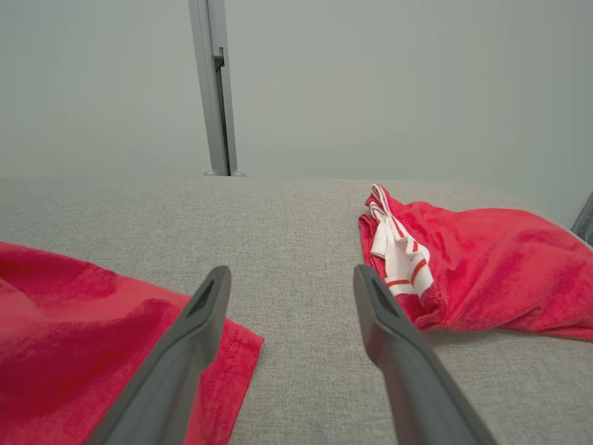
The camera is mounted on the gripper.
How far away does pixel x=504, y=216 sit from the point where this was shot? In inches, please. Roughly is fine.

12 inches.

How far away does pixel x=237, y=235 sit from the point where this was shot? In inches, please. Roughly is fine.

11 inches.

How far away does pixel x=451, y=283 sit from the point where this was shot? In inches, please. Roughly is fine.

8 inches.

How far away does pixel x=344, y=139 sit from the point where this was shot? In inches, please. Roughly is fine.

29 inches.

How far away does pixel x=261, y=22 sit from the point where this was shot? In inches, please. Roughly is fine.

25 inches.

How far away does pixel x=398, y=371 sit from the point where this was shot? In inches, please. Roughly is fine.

3 inches.

